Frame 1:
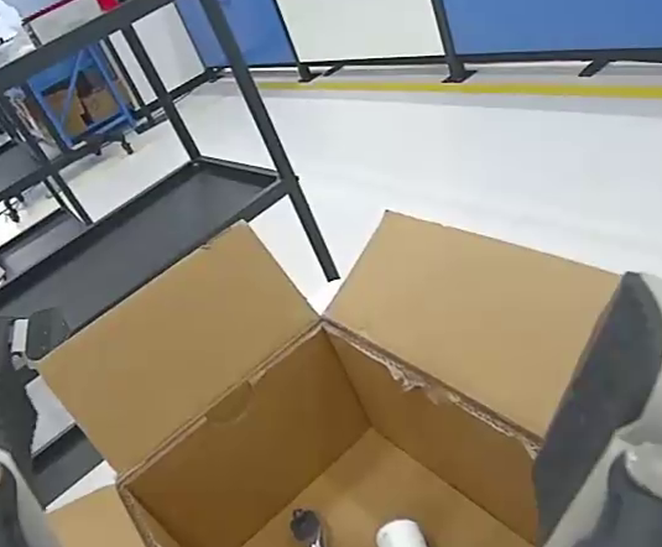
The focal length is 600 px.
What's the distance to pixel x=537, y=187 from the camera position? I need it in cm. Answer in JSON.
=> {"value_cm": 202}
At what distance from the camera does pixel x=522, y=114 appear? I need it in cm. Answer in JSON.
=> {"value_cm": 250}
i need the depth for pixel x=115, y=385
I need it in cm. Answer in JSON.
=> {"value_cm": 50}
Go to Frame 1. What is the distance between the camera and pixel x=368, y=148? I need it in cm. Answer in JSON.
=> {"value_cm": 279}
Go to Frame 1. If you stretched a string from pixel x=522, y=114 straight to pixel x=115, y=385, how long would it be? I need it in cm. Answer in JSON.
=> {"value_cm": 234}
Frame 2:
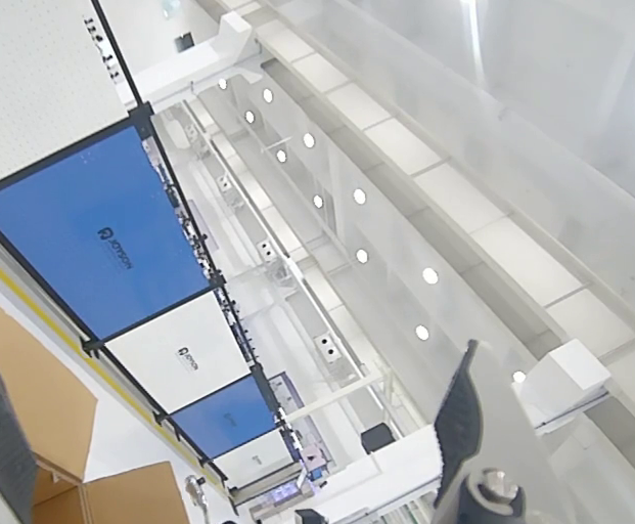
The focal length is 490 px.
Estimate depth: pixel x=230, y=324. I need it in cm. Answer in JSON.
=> {"value_cm": 392}
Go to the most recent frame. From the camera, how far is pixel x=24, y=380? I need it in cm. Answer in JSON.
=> {"value_cm": 48}
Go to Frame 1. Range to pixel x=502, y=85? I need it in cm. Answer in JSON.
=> {"value_cm": 283}
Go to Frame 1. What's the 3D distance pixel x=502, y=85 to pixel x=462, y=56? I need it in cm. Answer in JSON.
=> {"value_cm": 29}
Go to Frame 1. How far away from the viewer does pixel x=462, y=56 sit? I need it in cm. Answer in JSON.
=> {"value_cm": 298}
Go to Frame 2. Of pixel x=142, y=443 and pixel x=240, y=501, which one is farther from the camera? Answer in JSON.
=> {"value": "pixel x=240, y=501"}
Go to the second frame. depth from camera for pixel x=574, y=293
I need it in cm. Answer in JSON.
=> {"value_cm": 589}
